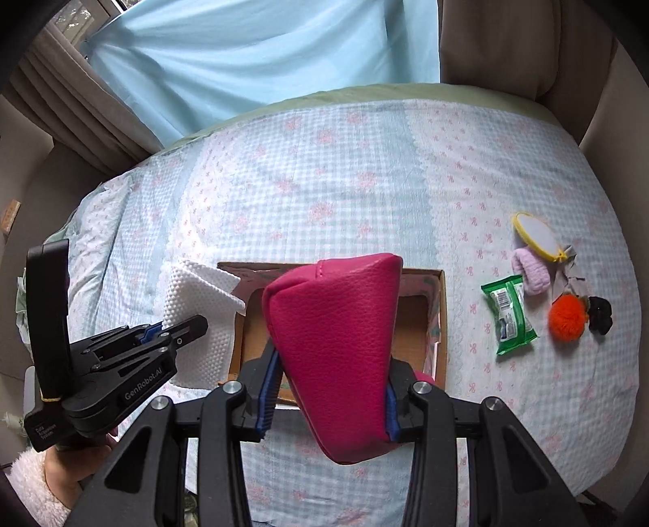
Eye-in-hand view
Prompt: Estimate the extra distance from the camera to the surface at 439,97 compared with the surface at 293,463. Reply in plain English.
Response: The gap is 14.8 cm.

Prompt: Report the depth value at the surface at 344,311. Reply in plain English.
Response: Roughly 8.7 cm.

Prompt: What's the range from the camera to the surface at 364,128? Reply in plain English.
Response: That's 49.0 cm.

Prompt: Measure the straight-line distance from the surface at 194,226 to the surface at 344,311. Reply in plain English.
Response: I get 56.8 cm.

